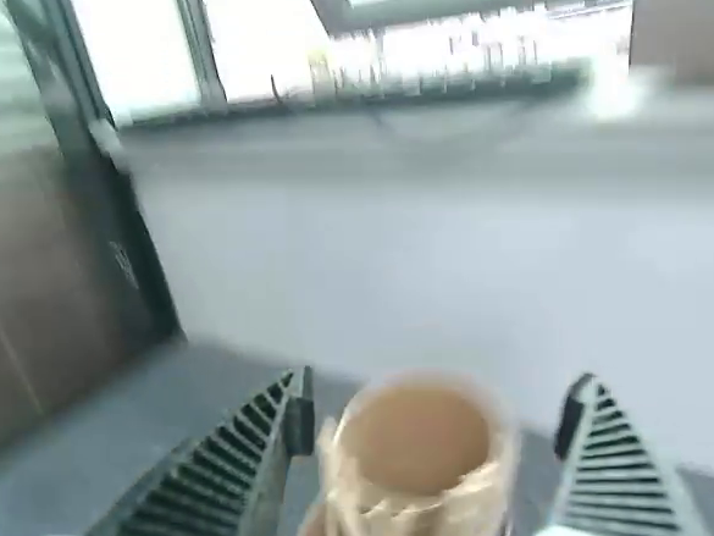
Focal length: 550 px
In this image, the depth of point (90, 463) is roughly 548 mm.
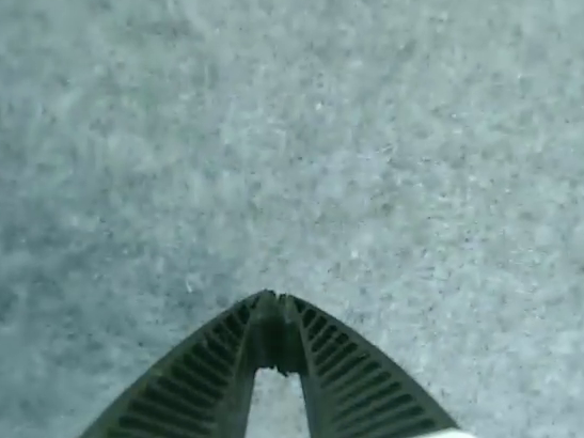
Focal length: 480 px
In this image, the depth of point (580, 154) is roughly 169 mm.
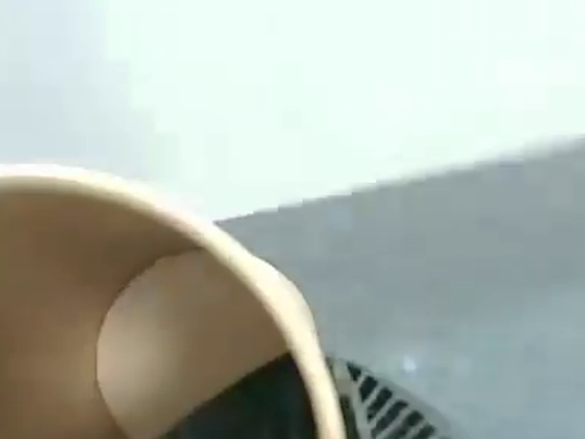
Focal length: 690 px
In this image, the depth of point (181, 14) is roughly 322 mm.
